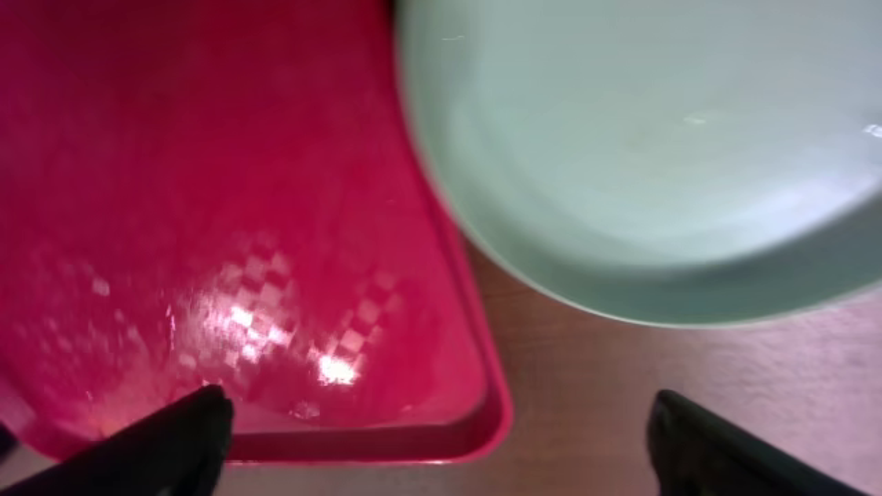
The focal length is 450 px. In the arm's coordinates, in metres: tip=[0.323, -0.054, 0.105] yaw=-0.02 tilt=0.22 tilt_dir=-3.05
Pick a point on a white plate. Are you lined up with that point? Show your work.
White plate: at (648, 131)
Where the gripper would land: (488, 239)
Gap right in the picture: about 0.053 m
Gap up in the picture: about 0.040 m
Picture right, in the arm's axes = (cos(yaw), sin(yaw)) = (cos(-0.02), sin(-0.02)) = (1.000, -0.020)
Picture up, in the arm's axes = (-sin(yaw), cos(yaw)) = (0.020, 1.000)
Move = gap right * picture right + gap up * picture up = 0.053 * (1.000, -0.020) + 0.040 * (0.020, 1.000) = (0.054, 0.039) m
New position = tip + move = (0.323, -0.054) + (0.054, 0.039) = (0.377, -0.015) m
Distance to move = sqrt(0.054^2 + 0.039^2) = 0.067 m
Lined up (within 0.02 m)? 0.067 >= 0.02, so no
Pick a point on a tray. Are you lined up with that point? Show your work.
Tray: at (230, 248)
Where the gripper would land: (488, 239)
Gap right in the picture: about -0.137 m
Gap up in the picture: about -0.031 m
Picture right, in the arm's axes = (cos(yaw), sin(yaw)) = (cos(-0.02), sin(-0.02)) = (1.000, -0.020)
Picture up, in the arm's axes = (-sin(yaw), cos(yaw)) = (0.020, 1.000)
Move = gap right * picture right + gap up * picture up = -0.137 * (1.000, -0.020) + (-0.031) * (0.020, 1.000) = (-0.138, -0.028) m
New position = tip + move = (0.323, -0.054) + (-0.138, -0.028) = (0.185, -0.082) m
Distance to move = sqrt((-0.138)^2 + (-0.028)^2) = 0.141 m
Lined up (within 0.02 m)? 0.141 >= 0.02, so no
